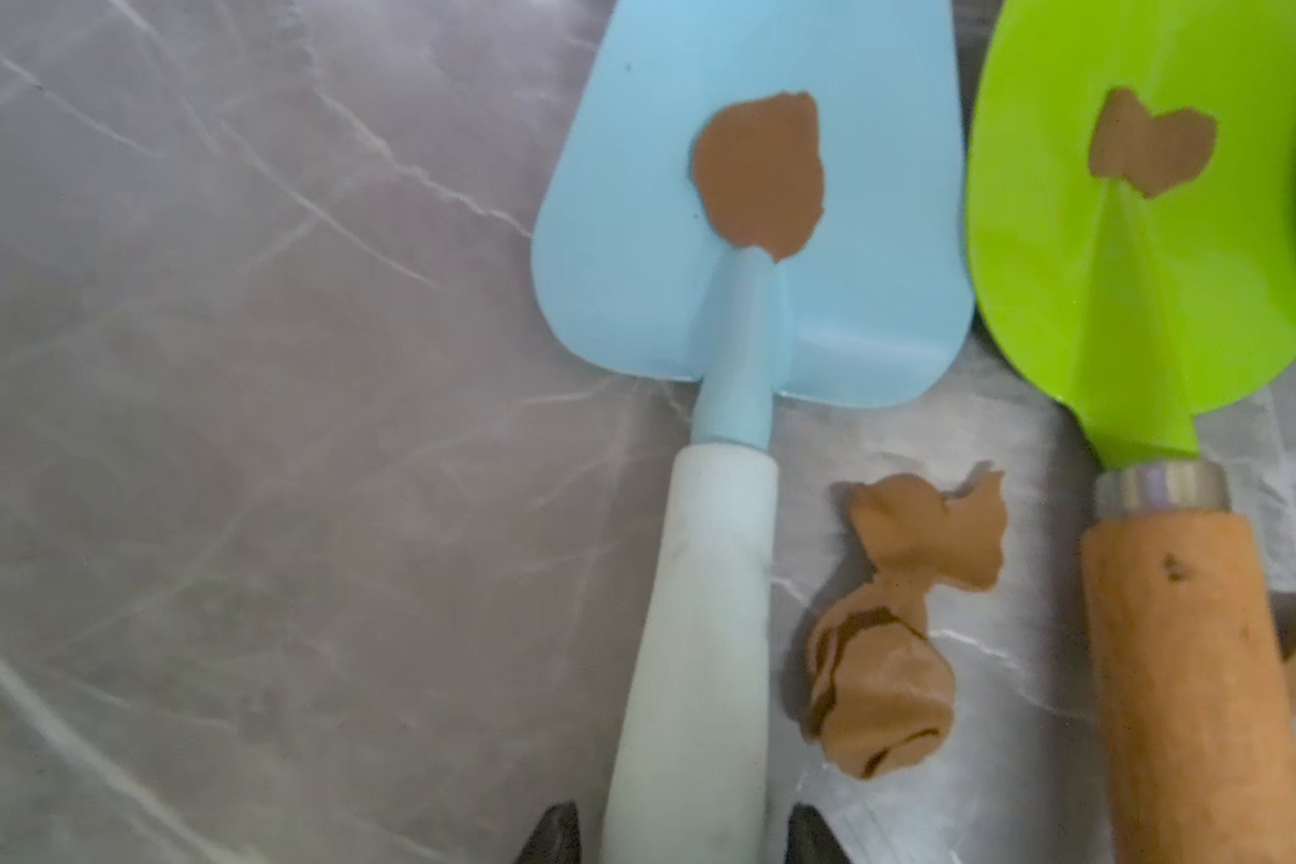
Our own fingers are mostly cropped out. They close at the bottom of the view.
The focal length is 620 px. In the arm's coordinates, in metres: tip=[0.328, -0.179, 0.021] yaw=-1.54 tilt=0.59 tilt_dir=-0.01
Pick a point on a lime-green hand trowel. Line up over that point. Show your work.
Lime-green hand trowel: pixel (1153, 248)
Going straight down, the gripper lands at: (679, 847)
Gap right in the picture ≈ 0.086 m
Gap up in the picture ≈ 0.093 m
Picture right, in the arm's axes = (cos(yaw), sin(yaw)) = (cos(-1.54), sin(-1.54)) = (0.031, -1.000)
Picture up, in the arm's axes = (-sin(yaw), cos(yaw)) = (1.000, 0.031)
Move = gap right × picture right + gap up × picture up = 0.086 × (0.031, -1.000) + 0.093 × (1.000, 0.031) = (0.096, -0.083) m
Goal = tip + move = (0.328, -0.179) + (0.096, -0.083) = (0.424, -0.262) m
Distance to move = √(0.096² + (-0.083)²) = 0.127 m
Already lined up (within 0.02 m)? 0.127 ≥ 0.02, so no
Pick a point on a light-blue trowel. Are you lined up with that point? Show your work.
Light-blue trowel: pixel (843, 325)
Going straight down, the gripper lands at: (679, 847)
Gap right in the picture ≈ 0.028 m
Gap up in the picture ≈ 0.079 m
Picture right, in the arm's axes = (cos(yaw), sin(yaw)) = (cos(-1.54), sin(-1.54)) = (0.031, -1.000)
Picture up, in the arm's axes = (-sin(yaw), cos(yaw)) = (1.000, 0.031)
Move = gap right × picture right + gap up × picture up = 0.028 × (0.031, -1.000) + 0.079 × (1.000, 0.031) = (0.080, -0.026) m
Goal = tip + move = (0.328, -0.179) + (0.080, -0.026) = (0.408, -0.205) m
Distance to move = √(0.080² + (-0.026)²) = 0.084 m
Lined up (within 0.02 m)? 0.084 ≥ 0.02, so no
